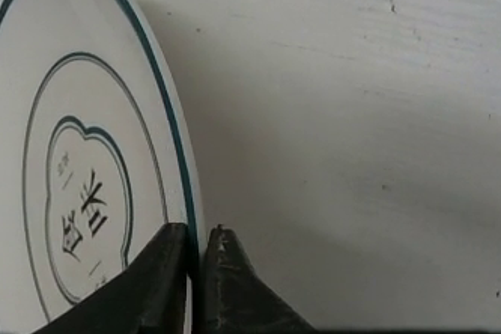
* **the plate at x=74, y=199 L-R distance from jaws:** 1.6 inches left
